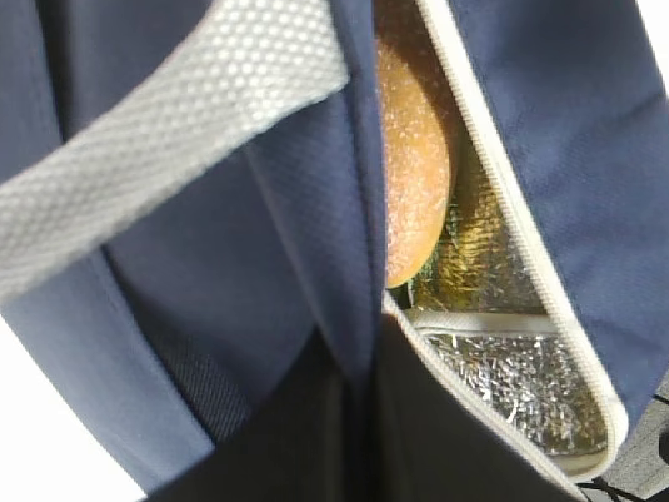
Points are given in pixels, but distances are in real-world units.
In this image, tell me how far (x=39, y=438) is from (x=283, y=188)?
264 mm

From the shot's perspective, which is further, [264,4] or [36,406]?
[36,406]

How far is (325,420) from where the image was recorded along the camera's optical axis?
0.081 metres

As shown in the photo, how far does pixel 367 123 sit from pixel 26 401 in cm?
26.9

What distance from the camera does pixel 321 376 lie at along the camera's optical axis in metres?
0.092

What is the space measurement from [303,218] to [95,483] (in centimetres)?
27.3

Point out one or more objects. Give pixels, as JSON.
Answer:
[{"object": "bread", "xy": [413, 173]}]

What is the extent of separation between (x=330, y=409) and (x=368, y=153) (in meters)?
0.039

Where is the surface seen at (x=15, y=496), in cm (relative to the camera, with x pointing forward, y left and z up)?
(30.4, 15.0, -11.5)

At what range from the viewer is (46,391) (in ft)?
0.991

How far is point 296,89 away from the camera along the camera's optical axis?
9.3 cm

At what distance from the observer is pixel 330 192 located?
9.6 centimetres

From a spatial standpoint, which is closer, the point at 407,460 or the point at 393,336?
the point at 407,460

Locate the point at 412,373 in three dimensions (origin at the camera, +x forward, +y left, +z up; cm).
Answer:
(9.4, -1.2, -1.8)

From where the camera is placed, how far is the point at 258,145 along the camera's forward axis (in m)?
0.098

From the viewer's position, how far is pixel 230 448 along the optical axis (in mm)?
73

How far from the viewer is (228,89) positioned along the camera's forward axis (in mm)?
90

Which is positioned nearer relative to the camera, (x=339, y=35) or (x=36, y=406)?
(x=339, y=35)
